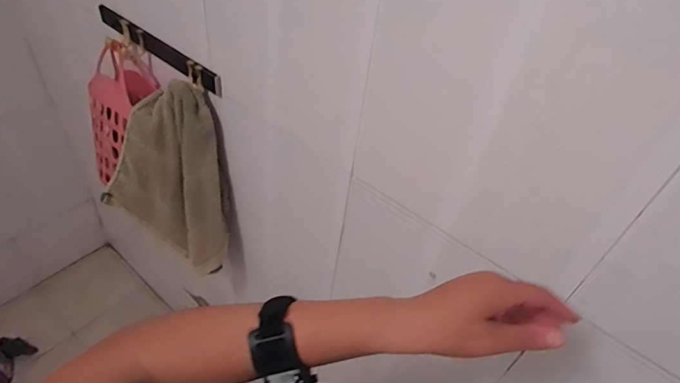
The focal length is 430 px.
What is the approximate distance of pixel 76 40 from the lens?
1.157 meters

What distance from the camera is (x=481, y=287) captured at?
12.80 inches

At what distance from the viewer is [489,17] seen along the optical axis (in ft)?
1.241

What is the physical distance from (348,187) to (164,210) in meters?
0.395

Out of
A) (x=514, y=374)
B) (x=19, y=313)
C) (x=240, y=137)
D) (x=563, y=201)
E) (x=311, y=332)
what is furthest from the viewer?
(x=19, y=313)

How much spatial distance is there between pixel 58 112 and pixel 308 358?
126.8 centimetres

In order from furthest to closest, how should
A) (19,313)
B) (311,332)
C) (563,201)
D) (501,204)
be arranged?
(19,313)
(501,204)
(563,201)
(311,332)

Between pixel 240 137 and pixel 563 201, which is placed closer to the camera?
pixel 563 201

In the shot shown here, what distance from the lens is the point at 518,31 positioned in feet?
1.189

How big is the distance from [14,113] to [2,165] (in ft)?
0.578

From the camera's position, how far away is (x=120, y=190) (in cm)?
78.6

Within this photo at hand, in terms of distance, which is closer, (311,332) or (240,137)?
(311,332)

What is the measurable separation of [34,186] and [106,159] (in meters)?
0.759

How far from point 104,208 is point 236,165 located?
97.5 centimetres

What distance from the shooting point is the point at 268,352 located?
0.329 m

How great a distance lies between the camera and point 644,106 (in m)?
0.332

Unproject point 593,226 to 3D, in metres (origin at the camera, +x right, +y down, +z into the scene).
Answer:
(0.238, 0.033, 0.401)

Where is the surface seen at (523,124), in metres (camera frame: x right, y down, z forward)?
(0.174, -0.063, 0.402)

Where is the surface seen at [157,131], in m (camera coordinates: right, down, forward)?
(-0.303, -0.099, 0.708)

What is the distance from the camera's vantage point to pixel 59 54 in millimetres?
1169

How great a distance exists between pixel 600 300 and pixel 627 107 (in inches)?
7.93

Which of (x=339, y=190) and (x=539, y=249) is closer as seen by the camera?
(x=539, y=249)

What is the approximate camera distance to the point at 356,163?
1.876 ft
